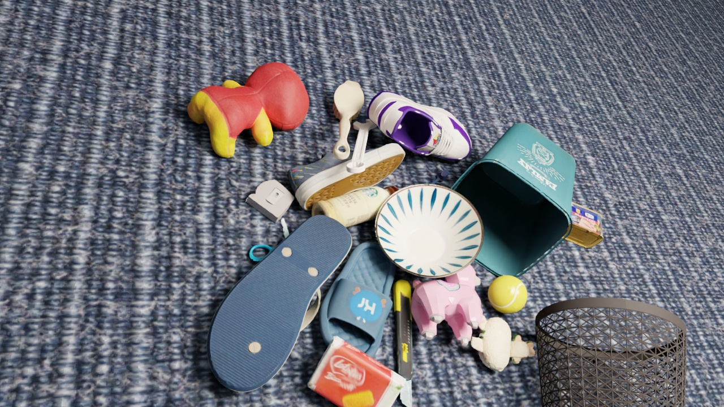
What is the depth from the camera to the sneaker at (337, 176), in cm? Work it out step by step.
Edge pixels: (294, 189), (403, 149)
Actual size across the view ≈ 20.5 cm
Size in pixels = sqrt((403 - 294)^2 + (189 - 149)^2) = 116 px
Focal length ≈ 520 px
Distance from the camera = focal length * actual size / size in pixels = 520 * 20.5 / 116 = 91.9 cm
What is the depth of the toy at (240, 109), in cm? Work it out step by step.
Edge pixels: (193, 121), (301, 79)
Actual size across the view ≈ 20.1 cm
Size in pixels = sqrt((301 - 193)^2 + (121 - 79)^2) = 116 px
Distance from the camera = focal length * actual size / size in pixels = 520 * 20.1 / 116 = 90.1 cm
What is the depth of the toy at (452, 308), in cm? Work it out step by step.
Edge pixels: (466, 266), (466, 345)
Actual size across the view ≈ 12.9 cm
Size in pixels = 345 - 266 = 79 px
Distance from the camera = focal length * actual size / size in pixels = 520 * 12.9 / 79 = 84.9 cm
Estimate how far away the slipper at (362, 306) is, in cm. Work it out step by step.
Edge pixels: (376, 243), (346, 340)
Actual size across the view ≈ 15.6 cm
Size in pixels = sqrt((376 - 346)^2 + (340 - 243)^2) = 102 px
Distance from the camera = focal length * actual size / size in pixels = 520 * 15.6 / 102 = 79.5 cm
